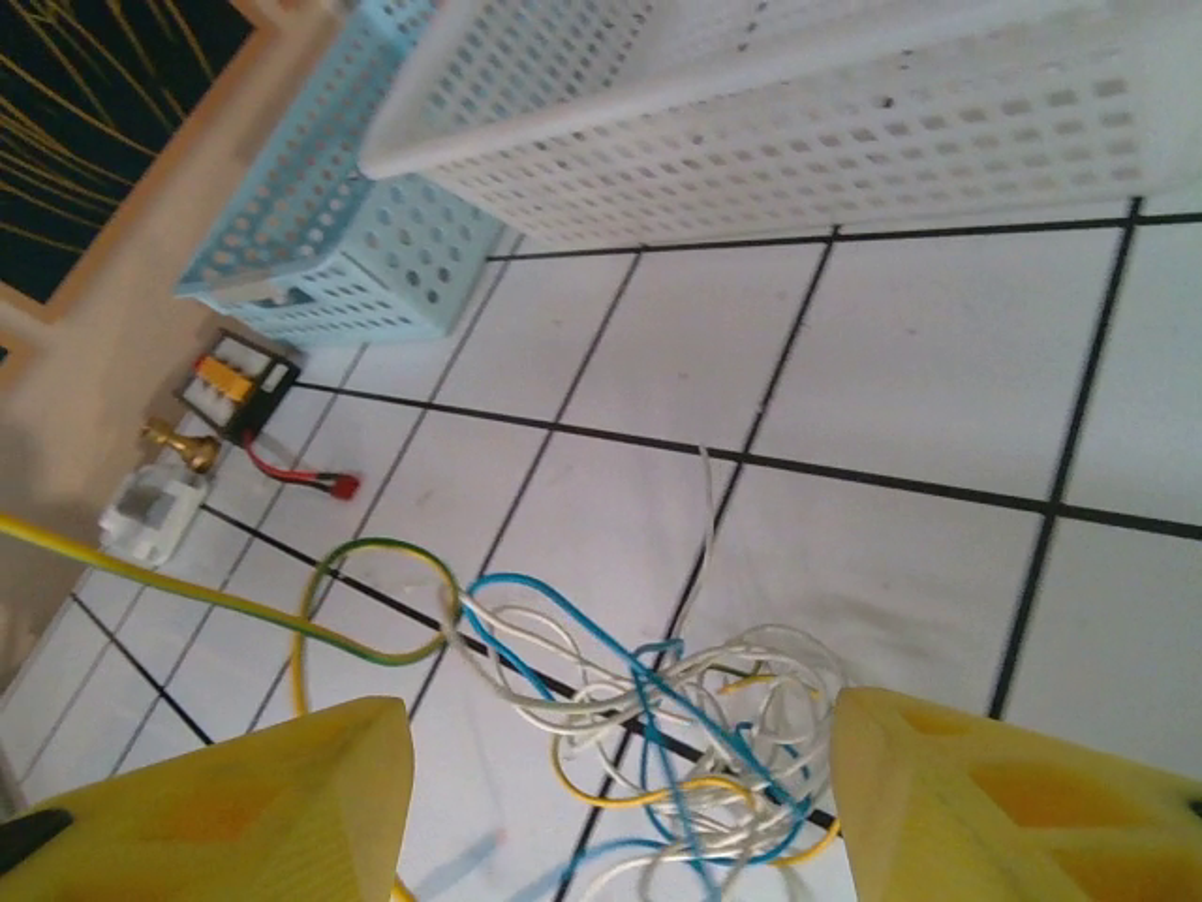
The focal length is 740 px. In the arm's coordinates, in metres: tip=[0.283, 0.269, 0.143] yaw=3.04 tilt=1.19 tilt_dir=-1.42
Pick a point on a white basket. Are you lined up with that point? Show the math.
White basket: at (598, 123)
Going straight down, the gripper lands at: (906, 870)
Gap right in the picture ≈ -0.015 m
Gap up in the picture ≈ 0.196 m
Picture right, in the arm's axes = (cos(yaw), sin(yaw)) = (cos(3.04), sin(3.04)) = (-0.995, 0.101)
Picture up, in the arm's axes = (-sin(yaw), cos(yaw)) = (-0.101, -0.995)
Move = gap right × picture right + gap up × picture up = -0.015 × (-0.995, 0.101) + 0.196 × (-0.101, -0.995) = (-0.005, -0.197) m
New position = tip + move = (0.283, 0.269) + (-0.005, -0.197) = (0.278, 0.072) m
Distance to move = √((-0.005)² + (-0.197)²) = 0.197 m
Lined up (within 0.02 m)? 0.197 ≥ 0.02, so no
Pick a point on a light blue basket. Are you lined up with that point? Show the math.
Light blue basket: at (378, 235)
Going straight down, the gripper lands at: (906, 870)
Gap right in the picture ≈ -0.169 m
Gap up in the picture ≈ 0.292 m
Picture right, in the arm's axes = (cos(yaw), sin(yaw)) = (cos(3.04), sin(3.04)) = (-0.995, 0.101)
Picture up, in the arm's axes = (-sin(yaw), cos(yaw)) = (-0.101, -0.995)
Move = gap right × picture right + gap up × picture up = -0.169 × (-0.995, 0.101) + 0.292 × (-0.101, -0.995) = (0.139, -0.308) m
New position = tip + move = (0.283, 0.269) + (0.139, -0.308) = (0.422, -0.039) m
Distance to move = √(0.139² + (-0.308)²) = 0.338 m
Lined up (within 0.02 m)? 0.338 ≥ 0.02, so no
